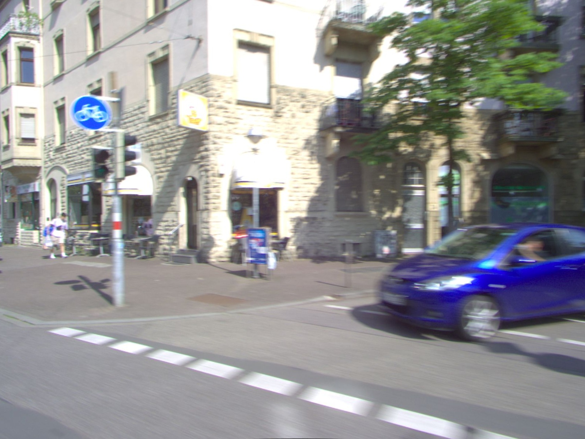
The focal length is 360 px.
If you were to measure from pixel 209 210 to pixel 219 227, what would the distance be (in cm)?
59

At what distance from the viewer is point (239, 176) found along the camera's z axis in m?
11.2

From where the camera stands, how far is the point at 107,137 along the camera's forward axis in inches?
621

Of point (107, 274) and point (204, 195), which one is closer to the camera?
point (107, 274)

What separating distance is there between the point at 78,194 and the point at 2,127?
12784 mm

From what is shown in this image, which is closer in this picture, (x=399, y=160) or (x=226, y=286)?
(x=226, y=286)

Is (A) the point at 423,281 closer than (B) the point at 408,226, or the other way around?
(A) the point at 423,281

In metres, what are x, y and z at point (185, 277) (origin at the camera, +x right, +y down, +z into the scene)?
(-2.77, 1.44, 9.33)

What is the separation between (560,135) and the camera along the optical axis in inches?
589

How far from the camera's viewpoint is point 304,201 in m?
12.9

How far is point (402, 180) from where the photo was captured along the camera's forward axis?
45.9 feet

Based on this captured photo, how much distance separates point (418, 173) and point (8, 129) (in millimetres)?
22434

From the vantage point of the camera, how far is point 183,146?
1249 cm

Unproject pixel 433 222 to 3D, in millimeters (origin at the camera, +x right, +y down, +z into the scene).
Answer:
(5630, 137, 14241)

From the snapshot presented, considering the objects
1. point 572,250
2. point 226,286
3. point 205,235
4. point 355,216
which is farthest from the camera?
point 355,216

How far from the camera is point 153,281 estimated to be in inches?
344

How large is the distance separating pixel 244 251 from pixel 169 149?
4.82 m

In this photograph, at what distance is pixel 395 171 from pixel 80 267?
11.3 meters

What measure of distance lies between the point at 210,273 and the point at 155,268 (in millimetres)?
2031

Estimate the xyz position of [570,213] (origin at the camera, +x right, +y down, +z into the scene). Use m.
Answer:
(11.68, -0.26, 14.94)

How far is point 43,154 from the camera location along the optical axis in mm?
19932

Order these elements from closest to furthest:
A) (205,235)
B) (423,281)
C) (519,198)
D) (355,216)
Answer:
(423,281) → (205,235) → (355,216) → (519,198)

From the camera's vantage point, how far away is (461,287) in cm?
438
